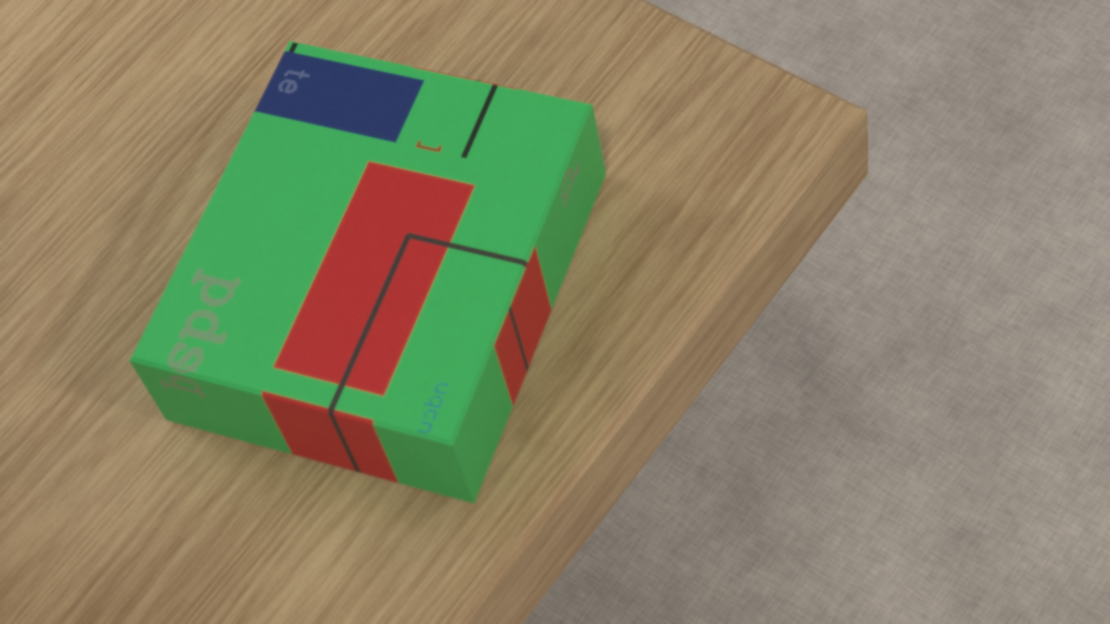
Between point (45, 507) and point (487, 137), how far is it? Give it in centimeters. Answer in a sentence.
The 3D distance between point (487, 137) and point (45, 507) comes to 12.4 cm.
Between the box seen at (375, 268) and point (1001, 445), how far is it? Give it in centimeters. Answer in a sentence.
The 3D distance between point (1001, 445) and the box seen at (375, 268) comes to 106.5 cm.
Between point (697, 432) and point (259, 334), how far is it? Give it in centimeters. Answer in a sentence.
The 3D distance between point (259, 334) and point (697, 432) comes to 105.8 cm.
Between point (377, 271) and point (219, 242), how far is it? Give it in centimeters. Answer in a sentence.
The 3D distance between point (219, 242) and point (377, 271) comes to 3.6 cm.
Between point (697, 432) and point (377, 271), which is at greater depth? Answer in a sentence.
Between point (697, 432) and point (377, 271), the more distant from the lens is point (697, 432).
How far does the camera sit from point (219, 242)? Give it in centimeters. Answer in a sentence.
The picture puts point (219, 242) at a depth of 44.4 cm.
